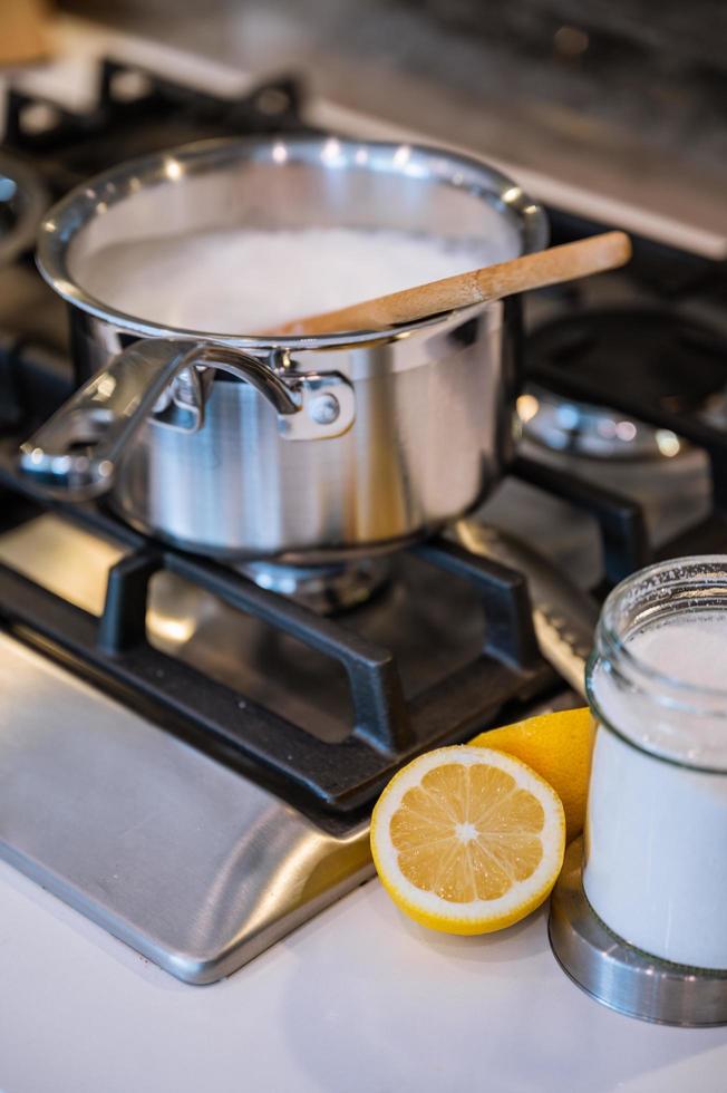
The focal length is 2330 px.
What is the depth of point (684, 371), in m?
1.01
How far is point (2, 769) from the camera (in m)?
0.81
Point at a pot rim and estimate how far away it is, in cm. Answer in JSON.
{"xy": [282, 154], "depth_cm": 94.6}
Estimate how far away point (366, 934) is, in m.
0.75
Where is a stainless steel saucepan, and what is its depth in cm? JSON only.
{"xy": [270, 393], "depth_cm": 77.4}
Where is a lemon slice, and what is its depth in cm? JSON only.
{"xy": [467, 839], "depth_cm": 74.0}
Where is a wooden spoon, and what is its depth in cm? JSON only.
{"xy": [473, 286], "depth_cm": 79.9}
